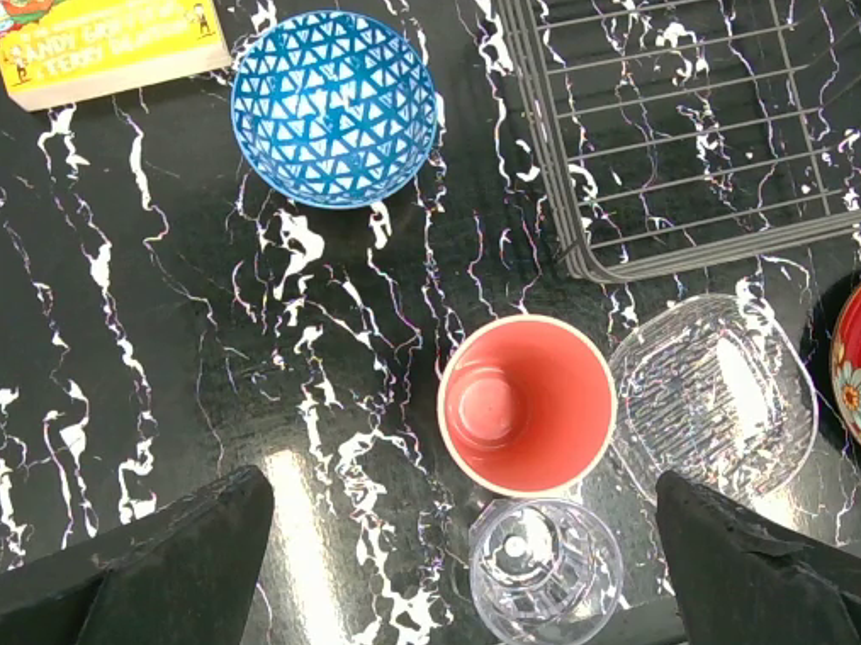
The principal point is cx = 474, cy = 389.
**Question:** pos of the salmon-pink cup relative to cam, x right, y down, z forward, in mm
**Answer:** (35, 4, 437)

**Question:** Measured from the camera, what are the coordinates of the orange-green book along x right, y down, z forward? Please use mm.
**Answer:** (-243, -215, 397)

